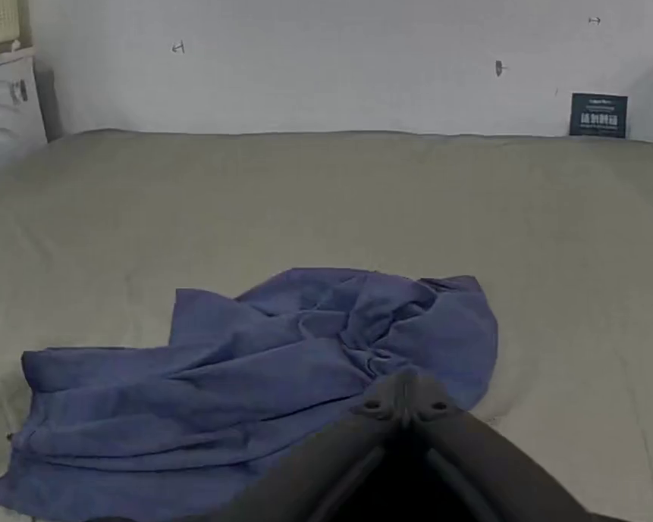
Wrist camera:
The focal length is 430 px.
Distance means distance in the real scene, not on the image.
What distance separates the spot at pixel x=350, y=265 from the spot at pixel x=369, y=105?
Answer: 73.9 centimeters.
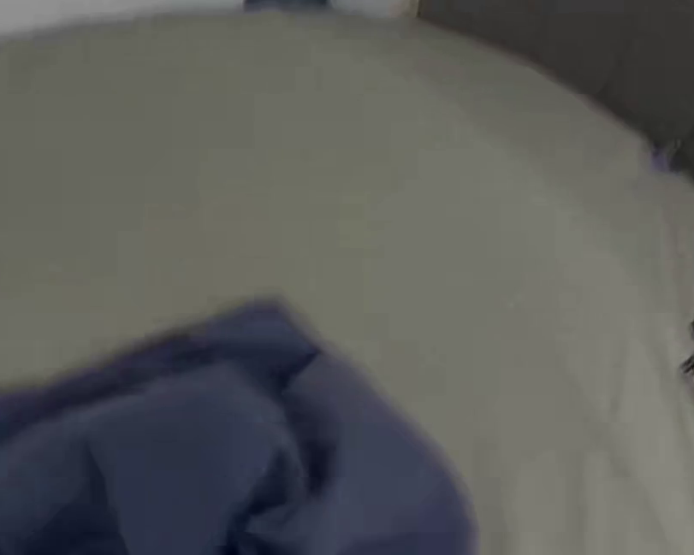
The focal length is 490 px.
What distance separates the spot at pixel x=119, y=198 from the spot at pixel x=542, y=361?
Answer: 28.3 centimeters.
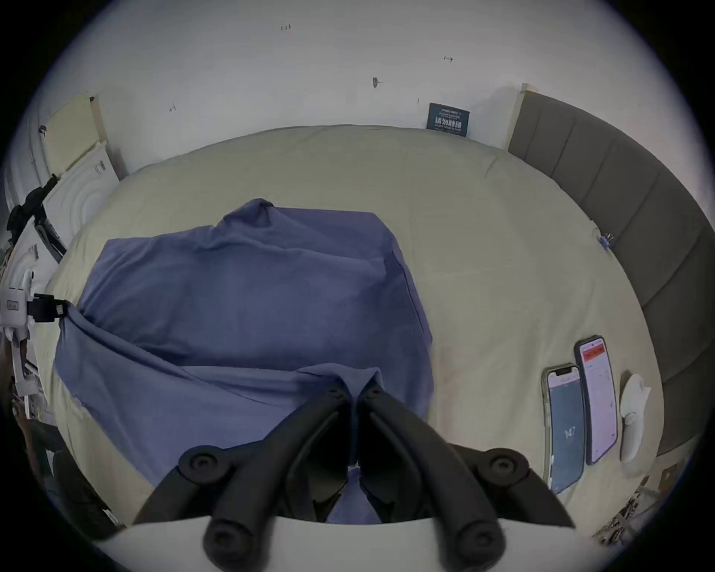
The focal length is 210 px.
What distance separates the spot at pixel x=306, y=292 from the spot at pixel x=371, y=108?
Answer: 84.6 centimeters.
